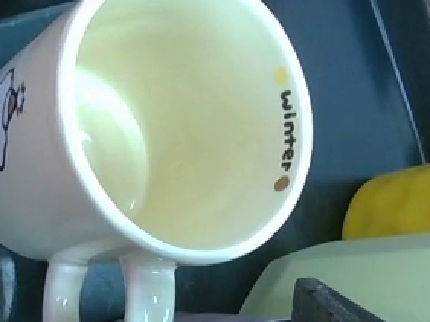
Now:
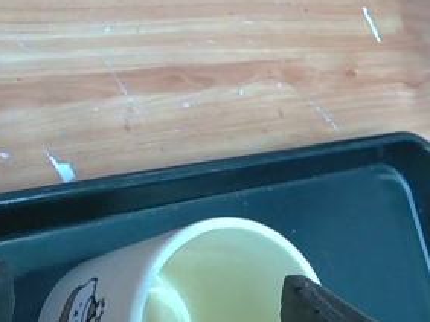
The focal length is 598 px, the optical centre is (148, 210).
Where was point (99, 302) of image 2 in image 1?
[19, 90]
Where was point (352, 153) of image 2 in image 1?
out of view
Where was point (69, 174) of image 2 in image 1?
out of view
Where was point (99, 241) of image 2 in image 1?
[16, 46]
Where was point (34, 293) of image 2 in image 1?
out of view
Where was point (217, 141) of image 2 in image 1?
out of view
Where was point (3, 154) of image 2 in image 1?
out of view
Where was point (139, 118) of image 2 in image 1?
out of view
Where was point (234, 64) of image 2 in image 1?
out of view
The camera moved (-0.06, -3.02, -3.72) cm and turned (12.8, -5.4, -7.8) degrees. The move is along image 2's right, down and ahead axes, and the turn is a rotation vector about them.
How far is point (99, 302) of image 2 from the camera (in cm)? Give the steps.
In image 1: (19, 90)
Lens distortion: small
With the camera's turn undone = (19, 90) rotated by (-12.8, 5.4, 7.8) degrees = (87, 214)
Disparity in y = 214 - 302 = -88 px
Pixels from centre = 214 - 210 = 4 px
Depth = (focal length * move down - pixels from centre * move ahead) / disparity = (598 * (-3.02) - 4 * (-3.72)) / (-88) = (-1805.96 - (-14.88)) / (-88) = -1791.08 / (-88) = 20.4 cm
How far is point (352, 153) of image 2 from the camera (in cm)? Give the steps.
In image 1: out of view, so can't triangulate
Estimated depth ≈ 34.3 cm
